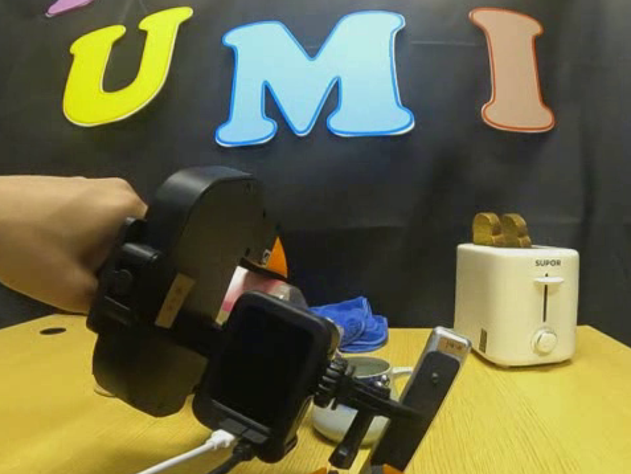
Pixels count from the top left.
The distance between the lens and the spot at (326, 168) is 0.73 metres.
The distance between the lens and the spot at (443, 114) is 0.70 metres.
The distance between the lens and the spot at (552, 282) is 0.44 metres.
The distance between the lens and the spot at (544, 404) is 0.35 metres.
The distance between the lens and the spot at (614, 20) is 0.63 metres.
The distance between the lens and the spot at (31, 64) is 0.79 metres.
